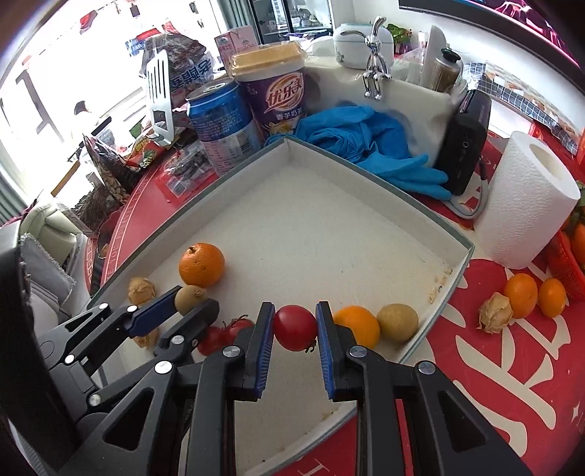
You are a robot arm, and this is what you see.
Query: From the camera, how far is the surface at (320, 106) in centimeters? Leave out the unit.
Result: 21.9
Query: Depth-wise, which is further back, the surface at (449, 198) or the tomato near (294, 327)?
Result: surface at (449, 198)
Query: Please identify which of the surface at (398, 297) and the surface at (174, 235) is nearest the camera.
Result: surface at (398, 297)
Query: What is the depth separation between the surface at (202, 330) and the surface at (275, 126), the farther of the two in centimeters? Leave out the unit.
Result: 9.6
